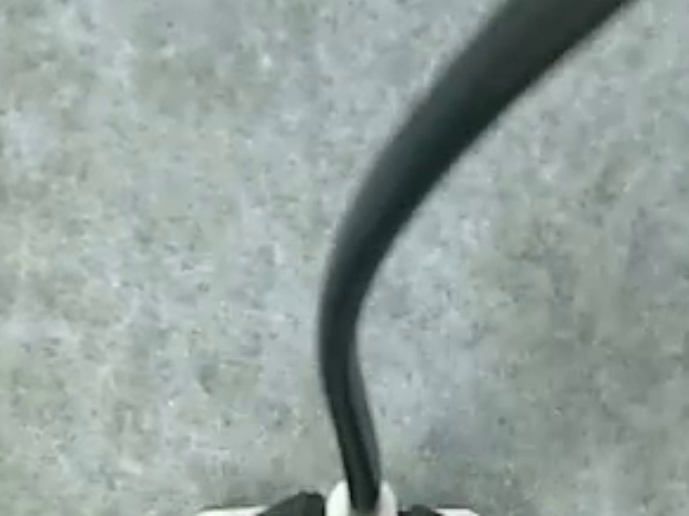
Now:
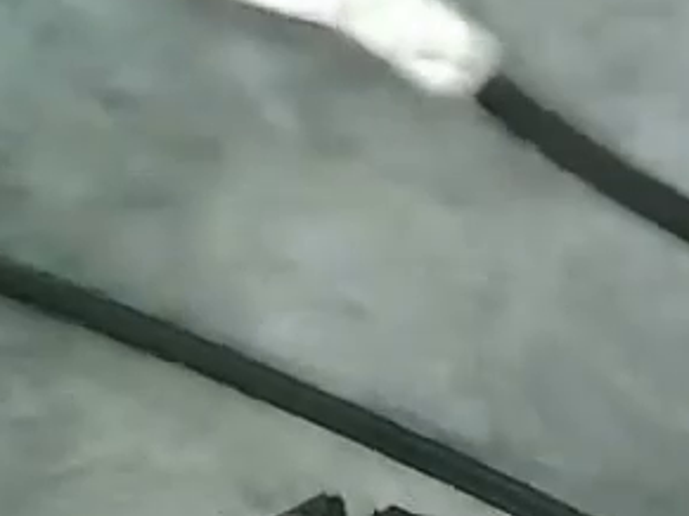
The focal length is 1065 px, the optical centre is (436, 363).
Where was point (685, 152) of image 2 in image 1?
[44, 244]
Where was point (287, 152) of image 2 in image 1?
out of view
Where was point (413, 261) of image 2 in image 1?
out of view
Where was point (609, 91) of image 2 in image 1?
out of view
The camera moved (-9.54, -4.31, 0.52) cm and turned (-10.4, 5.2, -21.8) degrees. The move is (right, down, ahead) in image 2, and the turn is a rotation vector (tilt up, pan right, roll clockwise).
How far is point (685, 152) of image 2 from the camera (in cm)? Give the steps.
Same point in image 1: (44, 244)
Lens distortion: small
With the camera's turn undone = (44, 244) rotated by (10.4, -5.2, 21.8) degrees = (27, -134)
Disparity in x = 27 - 685 = -658 px
Pixels from centre = 27 - 436 = -409 px
Depth = (focal length * move right - pixels from centre * move ahead) / disparity = (1065 * (-9.54) - (-409) * 0.52) / (-658) = (-10160.1 - (-212.68)) / (-658) = -9947.42 / (-658) = 15.1 cm
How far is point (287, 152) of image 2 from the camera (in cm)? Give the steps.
Same point in image 1: out of view, so can't triangulate
Estimated depth ≈ 15.1 cm
